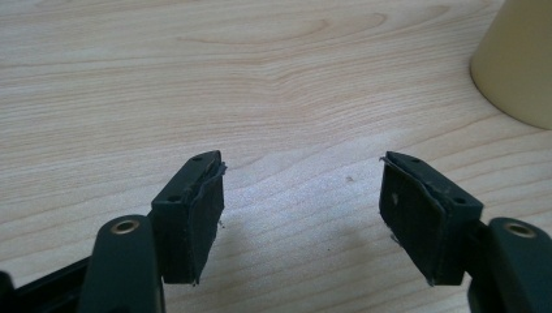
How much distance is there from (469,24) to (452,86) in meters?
0.067

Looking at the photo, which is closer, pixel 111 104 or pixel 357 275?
pixel 357 275

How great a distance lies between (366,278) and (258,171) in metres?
0.063

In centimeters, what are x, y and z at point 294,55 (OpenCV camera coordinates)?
(1.1, -6.1, 17.1)

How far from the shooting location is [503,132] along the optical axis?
14.6 cm

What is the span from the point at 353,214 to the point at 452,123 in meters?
0.078

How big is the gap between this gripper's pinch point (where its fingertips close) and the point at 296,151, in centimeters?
2.5

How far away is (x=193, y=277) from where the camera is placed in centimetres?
7.3

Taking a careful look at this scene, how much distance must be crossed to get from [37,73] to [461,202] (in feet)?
0.680

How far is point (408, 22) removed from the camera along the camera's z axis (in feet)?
0.629

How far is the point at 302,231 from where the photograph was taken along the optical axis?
0.385 feet

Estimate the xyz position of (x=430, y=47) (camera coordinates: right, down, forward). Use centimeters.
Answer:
(9.8, -6.9, 17.9)

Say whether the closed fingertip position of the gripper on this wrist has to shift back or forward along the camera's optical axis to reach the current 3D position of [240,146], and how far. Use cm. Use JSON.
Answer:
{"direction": "forward", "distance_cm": 2.4}

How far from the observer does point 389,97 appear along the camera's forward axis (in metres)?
0.156

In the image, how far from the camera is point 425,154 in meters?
0.138

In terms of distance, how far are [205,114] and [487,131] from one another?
0.148 m

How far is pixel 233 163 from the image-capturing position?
132 mm

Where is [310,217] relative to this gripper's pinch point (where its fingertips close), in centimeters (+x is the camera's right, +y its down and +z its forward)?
(0.5, 1.8, 0.7)

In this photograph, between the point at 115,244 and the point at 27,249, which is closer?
the point at 115,244

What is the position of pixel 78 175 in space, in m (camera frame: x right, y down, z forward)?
(-0.089, 0.008, 0.126)

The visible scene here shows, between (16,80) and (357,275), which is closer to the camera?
(357,275)

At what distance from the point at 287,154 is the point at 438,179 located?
0.070m

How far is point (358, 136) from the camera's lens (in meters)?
0.142

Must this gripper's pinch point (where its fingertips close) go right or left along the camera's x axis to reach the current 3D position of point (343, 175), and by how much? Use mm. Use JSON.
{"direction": "right", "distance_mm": 21}

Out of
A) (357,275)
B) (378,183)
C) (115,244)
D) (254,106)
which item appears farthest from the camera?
(254,106)

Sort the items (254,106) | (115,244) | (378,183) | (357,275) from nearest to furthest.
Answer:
1. (115,244)
2. (357,275)
3. (378,183)
4. (254,106)

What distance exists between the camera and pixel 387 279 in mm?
109
